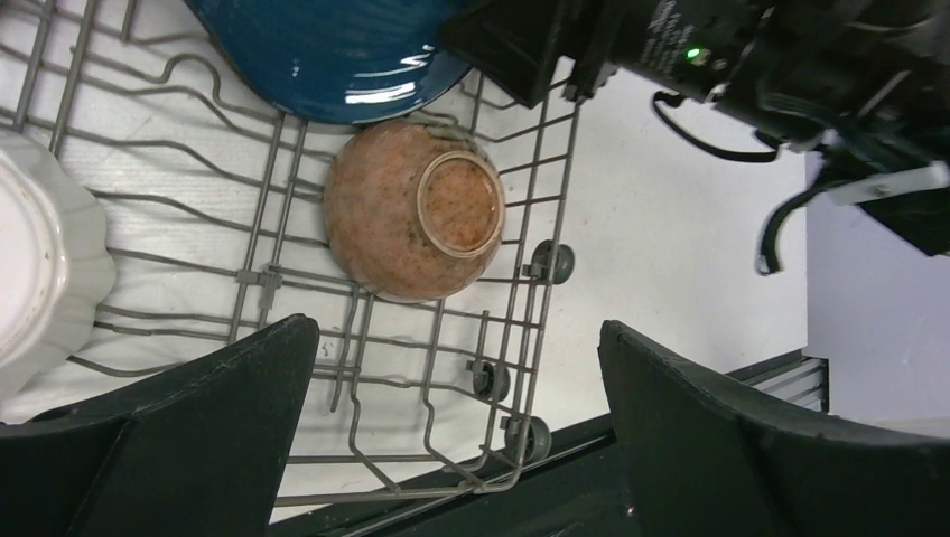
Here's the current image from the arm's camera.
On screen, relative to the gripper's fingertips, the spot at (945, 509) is lower.
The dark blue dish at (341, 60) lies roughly 21.2 centimetres from the fingertips.
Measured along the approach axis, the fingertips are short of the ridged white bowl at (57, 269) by 4.8 centimetres.
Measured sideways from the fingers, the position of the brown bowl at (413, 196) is 3.0 centimetres left.
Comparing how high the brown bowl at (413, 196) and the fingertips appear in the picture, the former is higher.
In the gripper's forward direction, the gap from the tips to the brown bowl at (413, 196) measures 13.3 centimetres.
